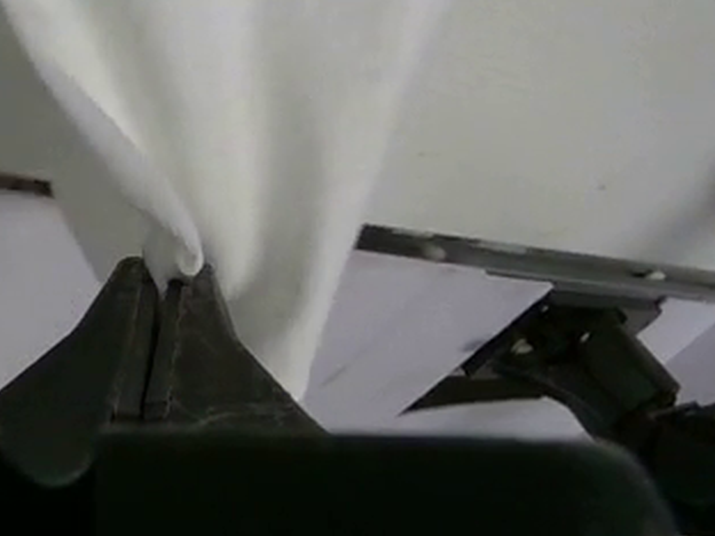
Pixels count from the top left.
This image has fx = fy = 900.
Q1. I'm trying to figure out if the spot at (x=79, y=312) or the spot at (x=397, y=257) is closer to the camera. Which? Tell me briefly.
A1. I'd say the spot at (x=79, y=312).

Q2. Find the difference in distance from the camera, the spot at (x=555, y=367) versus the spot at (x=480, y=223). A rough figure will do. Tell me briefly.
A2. 0.19 metres, approximately.

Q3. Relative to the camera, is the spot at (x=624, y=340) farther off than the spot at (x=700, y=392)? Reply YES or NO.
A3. NO

